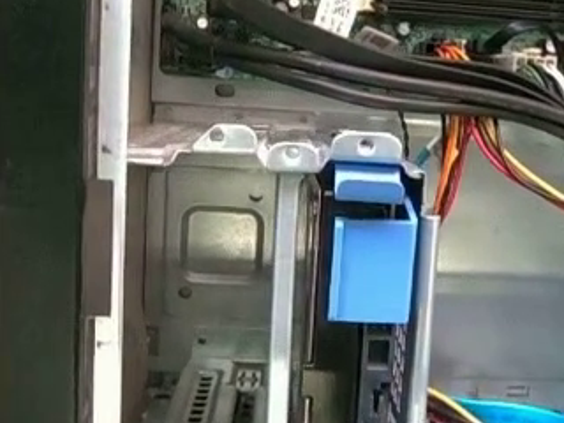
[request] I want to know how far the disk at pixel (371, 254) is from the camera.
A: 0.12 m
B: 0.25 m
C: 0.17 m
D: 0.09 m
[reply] C
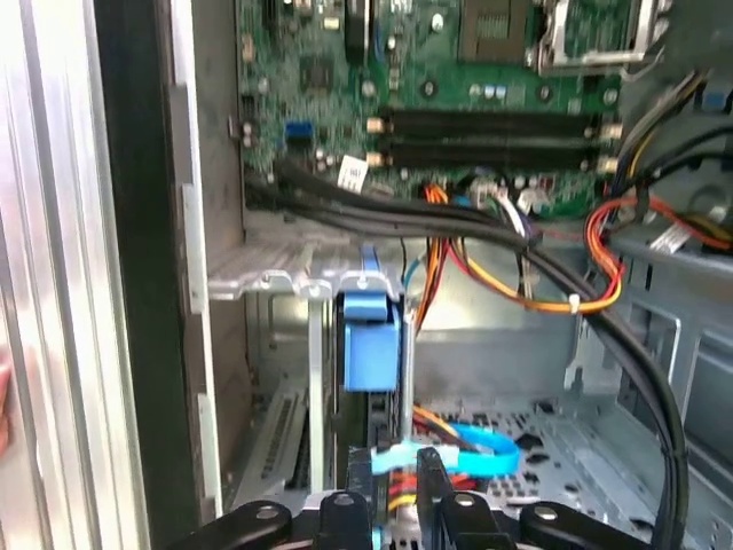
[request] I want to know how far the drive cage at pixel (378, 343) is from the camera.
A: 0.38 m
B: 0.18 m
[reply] B
